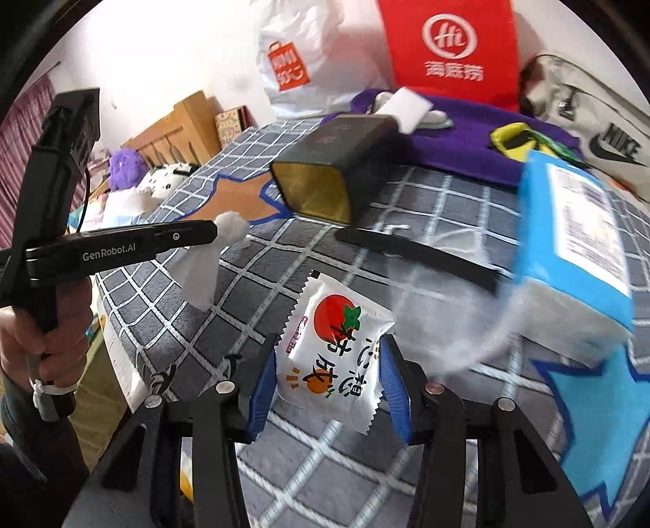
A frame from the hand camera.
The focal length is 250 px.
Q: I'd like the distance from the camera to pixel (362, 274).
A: 181 millimeters
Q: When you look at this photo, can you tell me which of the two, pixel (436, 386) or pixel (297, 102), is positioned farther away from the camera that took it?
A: pixel (297, 102)
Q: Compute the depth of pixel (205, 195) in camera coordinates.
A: 323 millimeters
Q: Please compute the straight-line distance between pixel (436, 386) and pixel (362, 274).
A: 113 millimeters
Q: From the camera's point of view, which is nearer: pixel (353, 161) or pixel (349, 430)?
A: pixel (349, 430)
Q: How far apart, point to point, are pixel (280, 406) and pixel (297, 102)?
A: 499 millimeters
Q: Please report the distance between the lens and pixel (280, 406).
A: 136 millimeters
